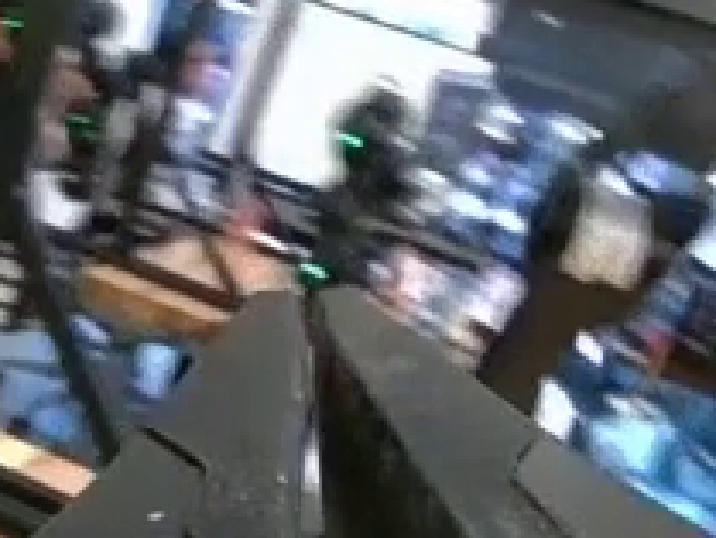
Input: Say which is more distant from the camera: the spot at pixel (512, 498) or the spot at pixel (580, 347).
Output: spot at pixel (580, 347)
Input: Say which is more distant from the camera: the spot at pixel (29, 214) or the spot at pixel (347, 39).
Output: spot at pixel (347, 39)
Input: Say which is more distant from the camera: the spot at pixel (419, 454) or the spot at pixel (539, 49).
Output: spot at pixel (539, 49)
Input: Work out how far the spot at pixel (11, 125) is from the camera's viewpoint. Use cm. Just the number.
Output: 79.2
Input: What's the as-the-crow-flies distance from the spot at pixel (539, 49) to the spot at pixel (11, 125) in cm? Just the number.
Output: 379.8
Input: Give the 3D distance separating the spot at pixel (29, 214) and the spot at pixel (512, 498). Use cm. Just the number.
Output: 78.9
